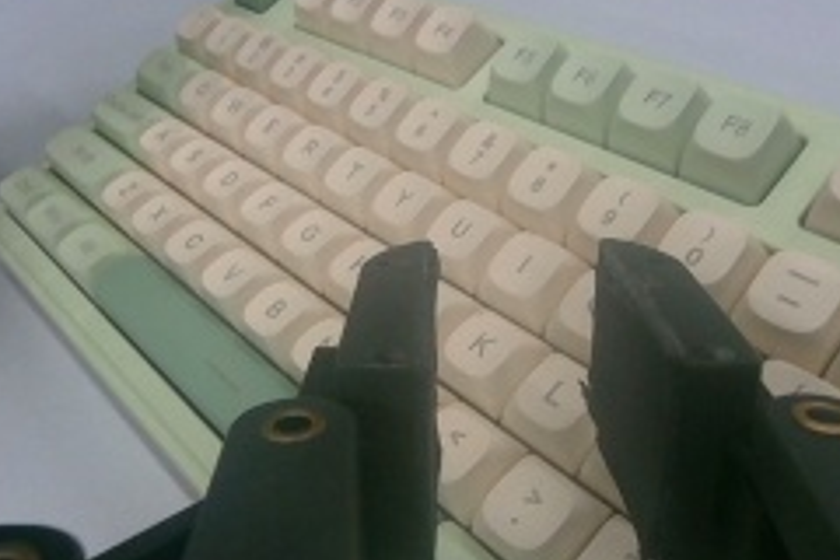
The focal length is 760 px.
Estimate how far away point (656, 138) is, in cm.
15.9
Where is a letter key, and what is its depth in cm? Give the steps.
Pixel: (491, 351)
Opposite edges: (460, 391), (510, 327)
Span in pixels = √((510 - 460)² + (391 - 327)²) = 81 px
Physical span ≈ 1.5 cm
Distance from the camera = focal length × physical span / span in pixels = 760 × 1.5 / 81 = 14.1 cm
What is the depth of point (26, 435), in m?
0.21
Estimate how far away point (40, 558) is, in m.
0.06
